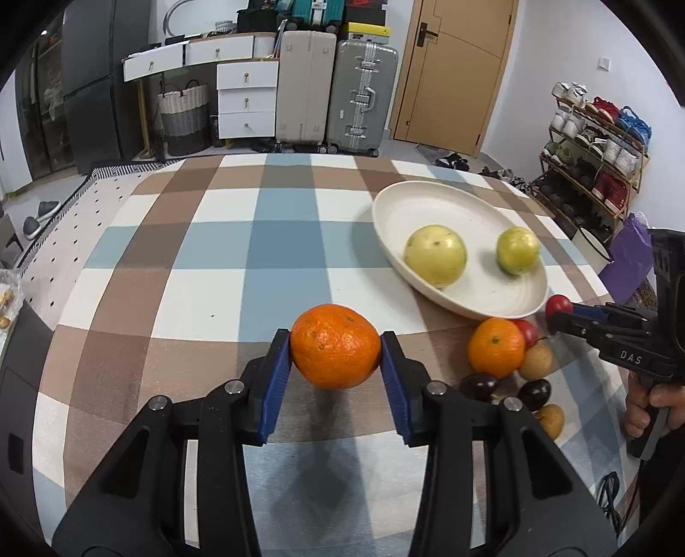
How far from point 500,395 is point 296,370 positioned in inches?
6.90

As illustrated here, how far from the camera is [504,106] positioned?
1.947m

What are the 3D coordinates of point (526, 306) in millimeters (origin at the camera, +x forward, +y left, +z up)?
(234, -213, -42)

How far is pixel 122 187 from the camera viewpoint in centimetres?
129.6

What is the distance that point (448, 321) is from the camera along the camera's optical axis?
229mm

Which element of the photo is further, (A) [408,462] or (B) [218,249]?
(B) [218,249]

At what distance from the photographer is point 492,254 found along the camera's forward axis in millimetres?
306

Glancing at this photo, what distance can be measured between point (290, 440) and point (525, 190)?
7.568 ft

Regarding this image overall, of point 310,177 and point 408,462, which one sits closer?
point 408,462

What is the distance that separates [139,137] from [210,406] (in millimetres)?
2363

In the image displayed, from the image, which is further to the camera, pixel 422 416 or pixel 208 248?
pixel 208 248

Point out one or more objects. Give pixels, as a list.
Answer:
- shoe rack (595, 159)

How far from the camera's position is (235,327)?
0.648 ft

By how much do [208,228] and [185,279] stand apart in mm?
79

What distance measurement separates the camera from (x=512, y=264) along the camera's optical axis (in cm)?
26.1

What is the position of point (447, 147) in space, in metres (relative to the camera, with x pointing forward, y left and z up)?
(2.381, -1.176, 1.268)

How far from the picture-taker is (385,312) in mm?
229

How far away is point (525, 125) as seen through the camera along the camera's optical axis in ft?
5.654
